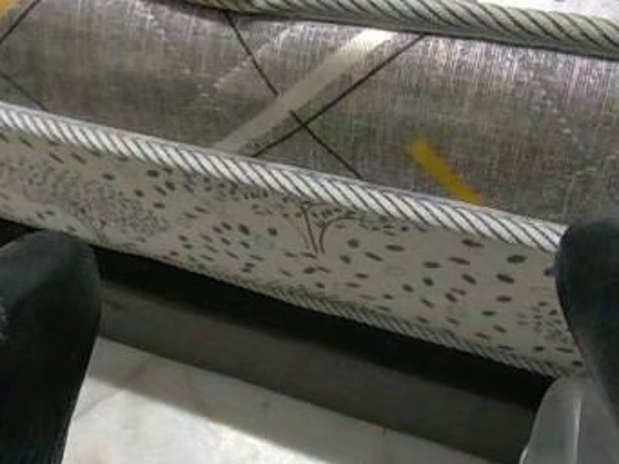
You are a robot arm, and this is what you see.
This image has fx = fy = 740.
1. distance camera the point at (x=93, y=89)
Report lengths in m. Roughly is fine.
0.31 metres
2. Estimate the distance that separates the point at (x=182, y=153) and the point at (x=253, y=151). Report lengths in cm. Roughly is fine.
3 centimetres
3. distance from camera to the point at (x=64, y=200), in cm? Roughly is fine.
40 centimetres
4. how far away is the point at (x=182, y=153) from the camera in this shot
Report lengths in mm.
306 millimetres
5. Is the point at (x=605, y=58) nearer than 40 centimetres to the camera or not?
yes
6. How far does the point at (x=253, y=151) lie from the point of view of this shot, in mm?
294 millimetres
